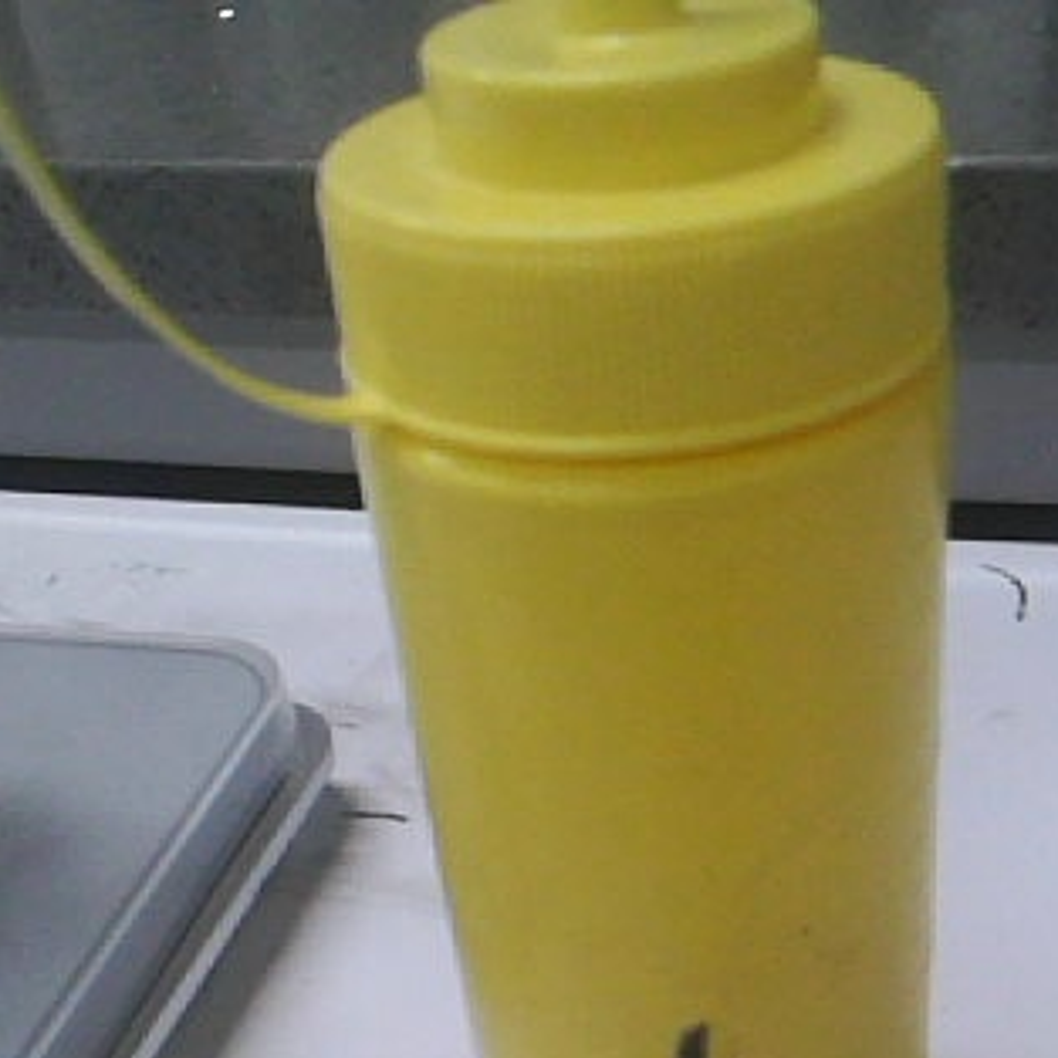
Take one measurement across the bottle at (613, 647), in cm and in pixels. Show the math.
Actual span ≈ 5.7 cm
Edge pixels: (400, 647), (938, 647)
Span in pixels = 938 - 400 = 538 px
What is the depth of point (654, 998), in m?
0.192
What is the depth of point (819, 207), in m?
0.142
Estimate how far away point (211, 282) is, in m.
0.429
